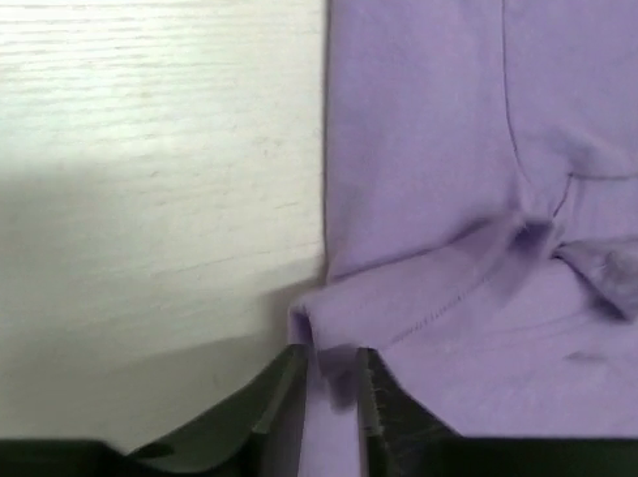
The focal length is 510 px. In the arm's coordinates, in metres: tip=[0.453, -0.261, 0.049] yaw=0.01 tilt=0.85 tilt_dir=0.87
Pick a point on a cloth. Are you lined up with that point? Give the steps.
Cloth: pixel (513, 123)
Spot straight below the gripper: (284, 332)
Gap right in the image ≈ 0.107 m
Gap up in the image ≈ 0.069 m
Image right, in the arm's axes = (cos(yaw), sin(yaw)) = (cos(0.01), sin(0.01)) = (1.000, 0.010)
Image up, in the arm's axes = (-sin(yaw), cos(yaw)) = (-0.010, 1.000)
Move = gap right · image right + gap up · image up = 0.107 · (1.000, 0.010) + 0.069 · (-0.010, 1.000) = (0.106, 0.070) m
New position = tip + move = (0.453, -0.261) + (0.106, 0.070) = (0.559, -0.191) m
Distance to move = √(0.106² + 0.070²) = 0.127 m
Lined up (within 0.02 m)? 0.127 ≥ 0.02, so no
